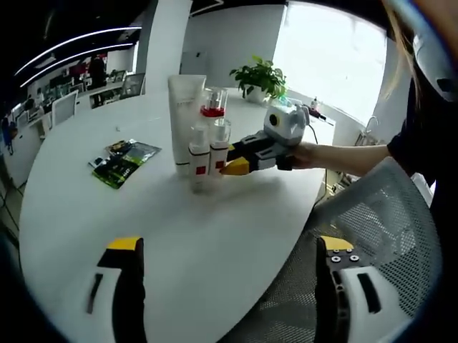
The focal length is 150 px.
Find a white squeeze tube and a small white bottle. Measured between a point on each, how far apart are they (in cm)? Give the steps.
White squeeze tube: at (184, 87), depth ≈ 18.8 cm
Small white bottle: at (199, 146), depth ≈ 20.7 cm
Offset across the image ≈ 9.0 cm
Depth offset = 20.7 - 18.8 = 1.9 cm
Distance = √(offset across the image² + depth offset²) = √(9.0² + 1.9²) = 9.2 cm
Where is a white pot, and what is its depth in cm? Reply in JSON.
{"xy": [258, 96], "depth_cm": 93.8}
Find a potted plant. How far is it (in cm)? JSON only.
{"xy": [261, 81], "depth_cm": 85.7}
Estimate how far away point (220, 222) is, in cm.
22.2
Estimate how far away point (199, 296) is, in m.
0.13
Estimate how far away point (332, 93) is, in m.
1.68
